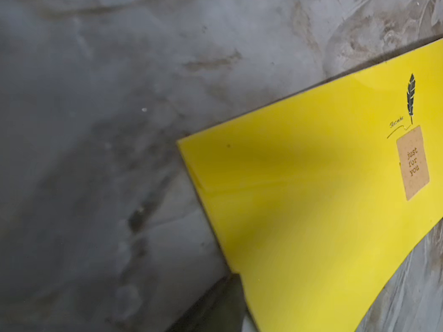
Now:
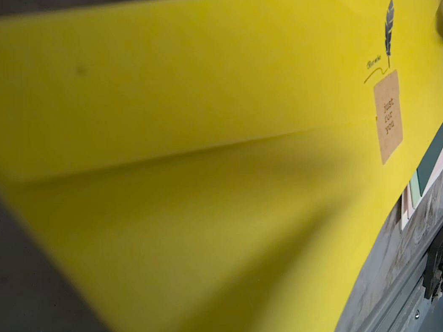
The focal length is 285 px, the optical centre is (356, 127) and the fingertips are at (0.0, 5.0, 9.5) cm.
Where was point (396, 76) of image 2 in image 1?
[420, 130]
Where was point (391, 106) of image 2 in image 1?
[415, 153]
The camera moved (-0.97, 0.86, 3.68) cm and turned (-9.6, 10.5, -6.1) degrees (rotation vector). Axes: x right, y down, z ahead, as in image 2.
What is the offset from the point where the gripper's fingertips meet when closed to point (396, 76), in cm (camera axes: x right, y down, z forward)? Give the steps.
In image 1: (420, 130)
Lens distortion: small, but non-square pixels can throw off triangulation
Estimated depth ≈ 14.8 cm
Right of the camera ≈ 2.1 cm
Down from the camera ≈ -2.5 cm
Offset = (right, down, depth) - fingertips = (2.1, -2.5, 14.8) - (0.0, 5.0, 9.5) = (2.1, -7.5, 5.3) cm
Between the fingers? no
